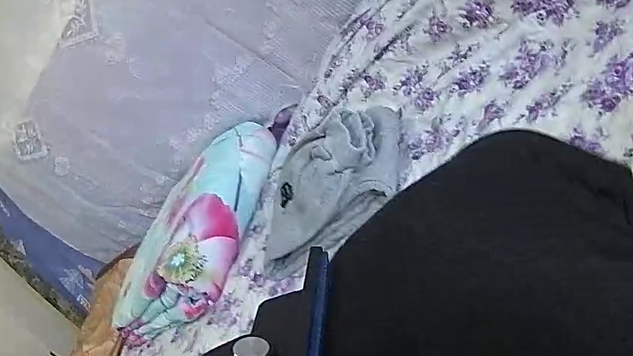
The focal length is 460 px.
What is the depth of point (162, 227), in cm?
94.0
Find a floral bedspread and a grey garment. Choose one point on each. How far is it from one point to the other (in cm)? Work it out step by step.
Floral bedspread: pixel (547, 7), depth: about 52.0 cm
Grey garment: pixel (337, 178), depth: about 59.2 cm
Offset in the image plane: about 34.2 cm
Depth offset = 59.2 - 52.0 = 7.2 cm
Distance = sqrt(offset in the image plane^2 + depth offset^2) = sqrt(34.2^2 + 7.2^2) = 34.9 cm
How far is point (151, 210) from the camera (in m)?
1.232
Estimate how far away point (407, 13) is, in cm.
67.5
